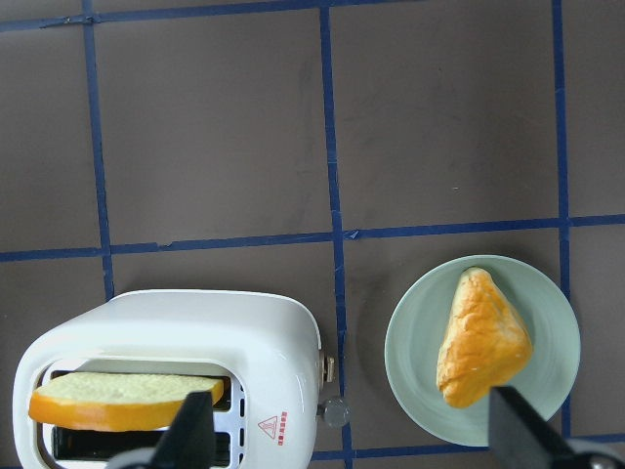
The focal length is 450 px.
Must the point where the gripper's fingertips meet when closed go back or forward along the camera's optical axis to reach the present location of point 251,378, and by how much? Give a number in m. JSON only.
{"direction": "forward", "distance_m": 0.162}

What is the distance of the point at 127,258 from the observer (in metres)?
0.480

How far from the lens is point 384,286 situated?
481 mm

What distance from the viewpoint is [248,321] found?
1.195 ft

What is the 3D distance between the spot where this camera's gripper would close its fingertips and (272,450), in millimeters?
196

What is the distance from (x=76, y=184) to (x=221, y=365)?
28.2cm

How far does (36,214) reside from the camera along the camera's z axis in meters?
0.477

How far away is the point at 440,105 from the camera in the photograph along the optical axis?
467 mm

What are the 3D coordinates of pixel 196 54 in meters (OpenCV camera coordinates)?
(-0.125, -0.182, 0.464)

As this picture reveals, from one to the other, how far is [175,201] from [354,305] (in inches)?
8.61

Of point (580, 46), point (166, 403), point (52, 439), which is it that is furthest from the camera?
point (580, 46)

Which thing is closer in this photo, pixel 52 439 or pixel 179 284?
pixel 52 439

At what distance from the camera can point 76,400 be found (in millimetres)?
261

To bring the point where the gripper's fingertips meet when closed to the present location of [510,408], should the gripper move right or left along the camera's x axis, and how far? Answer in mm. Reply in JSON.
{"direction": "right", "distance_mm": 45}

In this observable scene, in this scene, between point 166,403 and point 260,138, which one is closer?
point 166,403

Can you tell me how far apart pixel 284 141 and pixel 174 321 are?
0.711 feet

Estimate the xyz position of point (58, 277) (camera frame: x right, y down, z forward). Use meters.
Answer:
(-0.278, 0.049, 0.482)

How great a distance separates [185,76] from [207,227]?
6.18 inches

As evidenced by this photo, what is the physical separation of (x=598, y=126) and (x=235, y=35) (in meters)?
0.386

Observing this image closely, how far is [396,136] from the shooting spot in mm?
469

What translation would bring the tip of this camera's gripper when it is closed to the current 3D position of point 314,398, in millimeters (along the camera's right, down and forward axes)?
(-13, 68, 187)

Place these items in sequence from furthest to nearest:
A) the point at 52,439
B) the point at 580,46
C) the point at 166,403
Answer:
the point at 580,46, the point at 52,439, the point at 166,403

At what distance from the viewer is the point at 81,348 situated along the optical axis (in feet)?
1.064

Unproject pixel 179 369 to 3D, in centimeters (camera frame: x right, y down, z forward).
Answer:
(-10.0, 10.0, 32.6)

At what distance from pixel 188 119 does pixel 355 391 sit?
339 millimetres

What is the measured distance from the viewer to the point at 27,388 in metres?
0.327

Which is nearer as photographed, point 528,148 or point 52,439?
point 52,439
